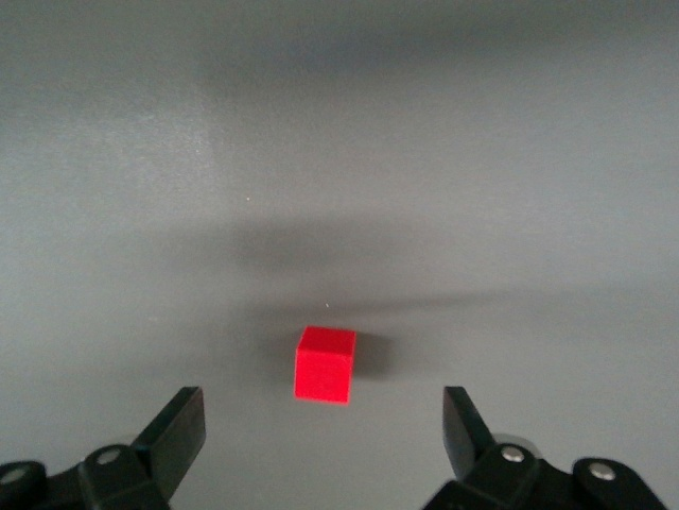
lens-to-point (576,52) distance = 227 mm
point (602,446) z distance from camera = 288 mm
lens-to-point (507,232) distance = 255 mm
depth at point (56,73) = 254 mm
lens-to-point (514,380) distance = 280 mm
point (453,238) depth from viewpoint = 259 mm
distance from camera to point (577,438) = 288 mm
